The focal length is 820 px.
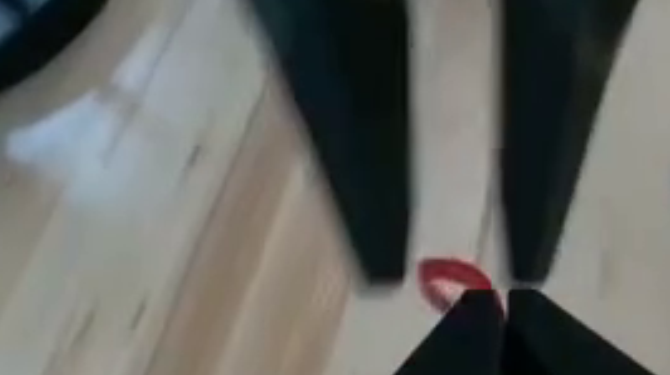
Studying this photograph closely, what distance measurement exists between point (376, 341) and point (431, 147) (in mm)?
80

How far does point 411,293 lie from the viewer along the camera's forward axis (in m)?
0.277

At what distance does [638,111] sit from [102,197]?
9.67 inches

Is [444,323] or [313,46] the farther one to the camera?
[313,46]

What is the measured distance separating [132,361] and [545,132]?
24.8cm

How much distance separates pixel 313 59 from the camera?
127 millimetres

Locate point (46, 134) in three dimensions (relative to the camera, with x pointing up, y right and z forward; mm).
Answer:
(28, -150, 450)

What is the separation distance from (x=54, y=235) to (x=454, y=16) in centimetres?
20.9

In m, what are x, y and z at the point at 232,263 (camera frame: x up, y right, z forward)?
(-0.030, -0.039, 0.328)

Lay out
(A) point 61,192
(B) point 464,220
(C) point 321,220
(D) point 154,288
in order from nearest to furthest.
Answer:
(B) point 464,220 → (C) point 321,220 → (D) point 154,288 → (A) point 61,192

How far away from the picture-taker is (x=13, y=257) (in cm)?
39.9

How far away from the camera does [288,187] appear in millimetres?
337

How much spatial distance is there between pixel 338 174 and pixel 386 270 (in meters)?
0.017

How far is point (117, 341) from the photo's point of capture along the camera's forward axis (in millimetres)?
334

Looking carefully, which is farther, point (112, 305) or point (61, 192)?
point (61, 192)

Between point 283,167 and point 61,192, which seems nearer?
point 283,167

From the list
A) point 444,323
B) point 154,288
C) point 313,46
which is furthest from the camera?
point 154,288

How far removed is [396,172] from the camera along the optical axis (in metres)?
0.135

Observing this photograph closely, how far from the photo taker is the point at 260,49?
404 millimetres

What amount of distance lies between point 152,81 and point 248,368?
0.192 metres

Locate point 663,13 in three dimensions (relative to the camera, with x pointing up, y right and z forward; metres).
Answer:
(0.065, 0.123, 0.293)

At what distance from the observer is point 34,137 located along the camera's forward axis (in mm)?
455

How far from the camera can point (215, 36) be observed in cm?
42.8
